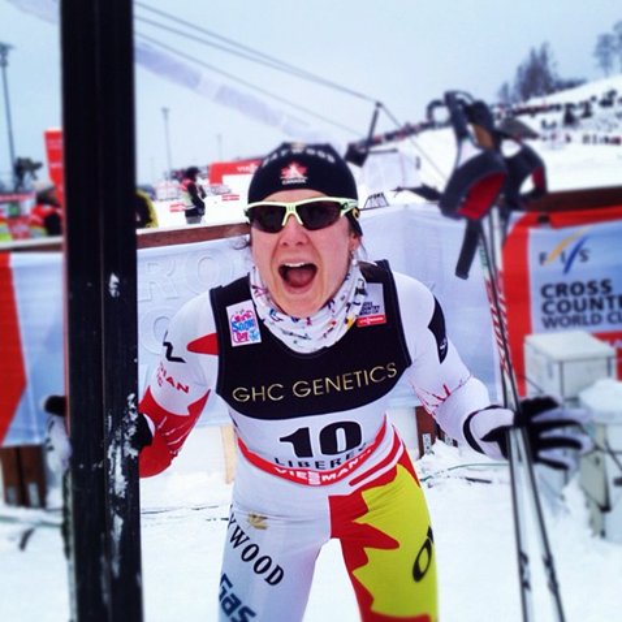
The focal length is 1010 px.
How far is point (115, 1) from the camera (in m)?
1.610
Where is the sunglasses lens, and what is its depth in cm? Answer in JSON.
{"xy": [319, 214], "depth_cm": 174.5}
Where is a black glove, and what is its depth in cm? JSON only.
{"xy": [539, 428], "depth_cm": 166.9}
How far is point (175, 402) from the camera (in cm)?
191.3
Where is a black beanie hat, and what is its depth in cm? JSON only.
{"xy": [305, 175], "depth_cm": 171.7}
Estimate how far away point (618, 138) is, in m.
1.634
